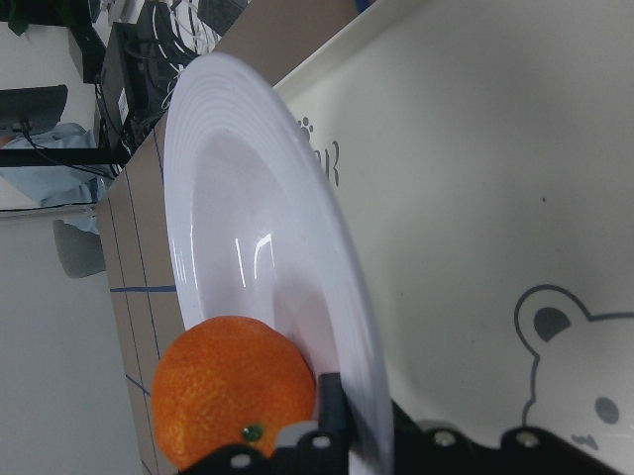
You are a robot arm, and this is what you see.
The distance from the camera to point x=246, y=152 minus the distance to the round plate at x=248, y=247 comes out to -2 inches.
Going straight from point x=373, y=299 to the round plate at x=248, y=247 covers 4 inches.
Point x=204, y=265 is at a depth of 10 inches.
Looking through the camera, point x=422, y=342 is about 10 inches away.
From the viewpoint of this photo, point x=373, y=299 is 12 inches away.
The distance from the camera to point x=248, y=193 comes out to 9 inches.
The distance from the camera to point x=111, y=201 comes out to 39 inches.
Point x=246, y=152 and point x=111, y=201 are 36 inches apart.
